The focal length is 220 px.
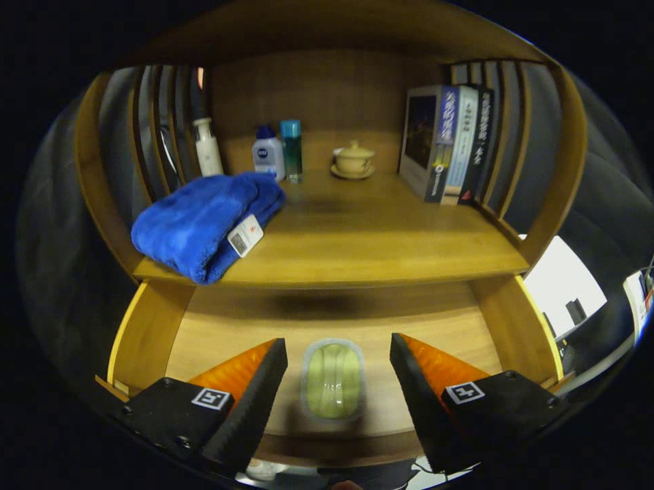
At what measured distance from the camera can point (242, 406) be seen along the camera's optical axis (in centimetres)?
6.2

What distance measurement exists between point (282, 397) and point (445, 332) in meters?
0.262

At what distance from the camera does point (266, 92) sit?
37.0 centimetres

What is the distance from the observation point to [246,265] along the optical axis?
0.244 metres

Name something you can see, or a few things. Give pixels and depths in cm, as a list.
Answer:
- white tag (245, 236): 25.8 cm
- white bottle (208, 146): 37.0 cm
- wooden drawer (167, 340): 25.6 cm
- saucer (352, 176): 43.8 cm
- countertop (372, 238): 27.8 cm
- teal bottle (291, 149): 40.3 cm

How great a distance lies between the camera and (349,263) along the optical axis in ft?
0.794

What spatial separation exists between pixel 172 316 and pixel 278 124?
1.618 ft

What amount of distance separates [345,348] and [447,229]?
0.247 metres

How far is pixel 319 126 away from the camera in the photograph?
438 millimetres

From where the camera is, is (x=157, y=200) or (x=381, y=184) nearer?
(x=157, y=200)

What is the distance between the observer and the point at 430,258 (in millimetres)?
242

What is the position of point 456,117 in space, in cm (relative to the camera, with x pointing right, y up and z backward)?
(19.8, 23.4, -24.8)

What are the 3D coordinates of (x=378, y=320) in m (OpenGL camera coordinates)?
(0.078, -0.133, -0.316)

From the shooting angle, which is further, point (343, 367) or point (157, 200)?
point (157, 200)

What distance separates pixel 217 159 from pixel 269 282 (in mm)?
358

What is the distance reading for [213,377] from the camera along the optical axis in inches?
3.24

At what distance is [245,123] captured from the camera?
16.64 inches

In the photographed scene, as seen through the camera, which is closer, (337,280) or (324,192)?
(337,280)
